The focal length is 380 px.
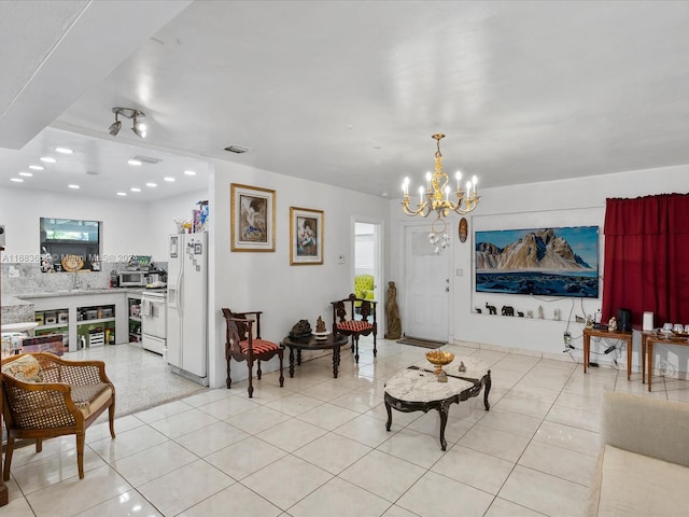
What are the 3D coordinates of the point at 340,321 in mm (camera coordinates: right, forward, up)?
(-55, 5520, -925)

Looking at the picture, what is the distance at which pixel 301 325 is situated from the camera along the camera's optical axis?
184 inches

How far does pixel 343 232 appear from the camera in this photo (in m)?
5.85

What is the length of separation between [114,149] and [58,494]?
9.89 ft

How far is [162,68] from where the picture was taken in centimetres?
215

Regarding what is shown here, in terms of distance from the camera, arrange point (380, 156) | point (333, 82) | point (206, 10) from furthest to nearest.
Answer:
point (380, 156) > point (333, 82) > point (206, 10)

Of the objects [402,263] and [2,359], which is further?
[402,263]

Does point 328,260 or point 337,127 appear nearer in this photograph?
point 337,127

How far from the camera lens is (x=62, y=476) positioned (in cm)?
248

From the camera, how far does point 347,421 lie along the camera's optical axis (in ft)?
10.8

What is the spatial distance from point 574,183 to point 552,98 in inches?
120

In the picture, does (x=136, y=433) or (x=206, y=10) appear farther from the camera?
(x=136, y=433)

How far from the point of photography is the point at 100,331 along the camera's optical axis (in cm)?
604

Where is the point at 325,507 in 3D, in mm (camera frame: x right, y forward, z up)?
(-109, 2176, -1443)

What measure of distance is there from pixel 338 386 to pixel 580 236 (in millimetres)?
3774

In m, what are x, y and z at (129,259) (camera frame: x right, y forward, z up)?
(-3.98, 6.97, -0.01)

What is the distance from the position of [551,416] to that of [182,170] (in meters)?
4.87

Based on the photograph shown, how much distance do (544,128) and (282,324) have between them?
360 cm

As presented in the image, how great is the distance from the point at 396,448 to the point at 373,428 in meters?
0.37

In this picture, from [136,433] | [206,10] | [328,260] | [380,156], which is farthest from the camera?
[328,260]

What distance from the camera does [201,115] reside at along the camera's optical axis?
2893mm

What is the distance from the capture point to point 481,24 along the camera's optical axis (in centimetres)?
176

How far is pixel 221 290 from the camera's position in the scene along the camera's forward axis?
4.20m
